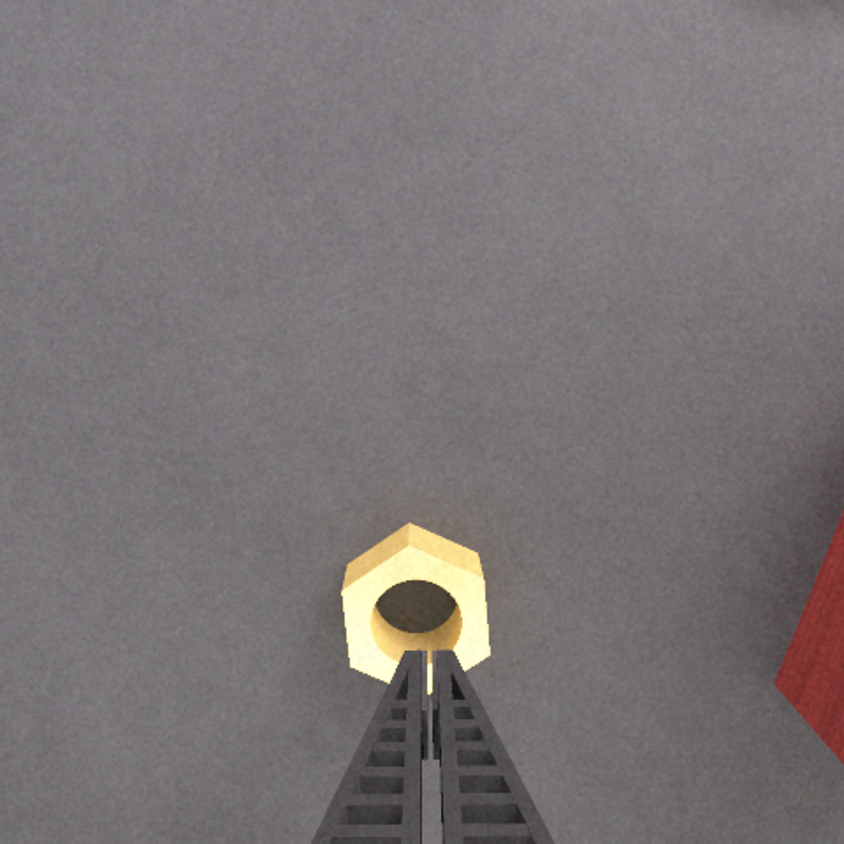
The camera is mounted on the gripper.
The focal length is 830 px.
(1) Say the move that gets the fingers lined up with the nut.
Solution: Translate 3 mm left and 17 mm up.
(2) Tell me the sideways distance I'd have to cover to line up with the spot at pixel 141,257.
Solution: 66 mm left or so.
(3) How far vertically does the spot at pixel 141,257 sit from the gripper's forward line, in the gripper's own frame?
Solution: Nudge it 83 mm up.
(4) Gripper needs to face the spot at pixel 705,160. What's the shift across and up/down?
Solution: Translate 62 mm right and 104 mm up.
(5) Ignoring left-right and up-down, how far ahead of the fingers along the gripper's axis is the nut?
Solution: Something like 19 mm.
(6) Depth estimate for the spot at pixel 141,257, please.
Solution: 189 mm, roughly.
